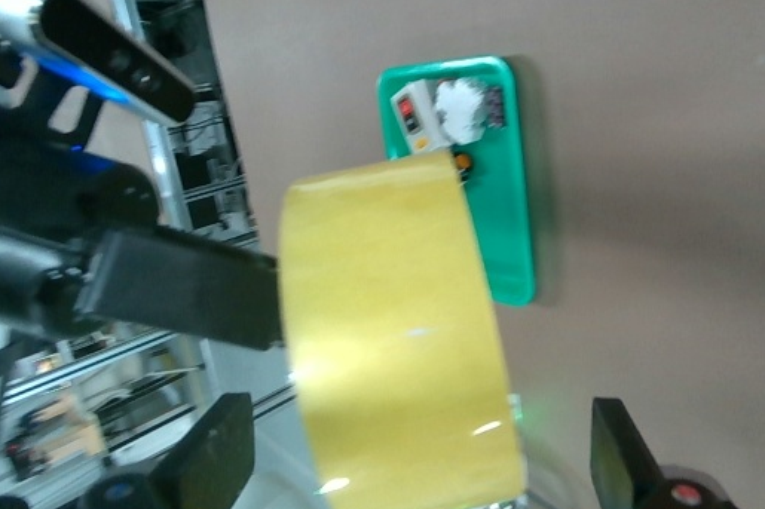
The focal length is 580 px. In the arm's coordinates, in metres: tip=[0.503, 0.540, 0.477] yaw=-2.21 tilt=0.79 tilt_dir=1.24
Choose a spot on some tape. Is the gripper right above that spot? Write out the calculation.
Tape: at (395, 346)
Going straight down, the gripper lands at: (427, 410)
Error right in the picture ≈ 0.010 m, ignoring height (the point only appears left of the landing spot because of the viewpoint)
Error up in the picture ≈ 0.035 m
Picture right, in the arm's axes = (cos(yaw), sin(yaw)) = (cos(-2.21), sin(-2.21)) = (-0.597, -0.803)
Picture up, in the arm's axes = (-sin(yaw), cos(yaw)) = (0.803, -0.597)
Move = error right × picture right + error up × picture up = 0.010 × (-0.597, -0.803) + 0.035 × (0.803, -0.597) = (0.022, -0.029) m
Goal = tip + move = (0.503, 0.540) + (0.022, -0.029) = (0.525, 0.511) m
Length of the move = √(0.022² + (-0.029)²) = 0.036 m
Lined up (within 0.02 m)? 0.036 ≥ 0.02, so no
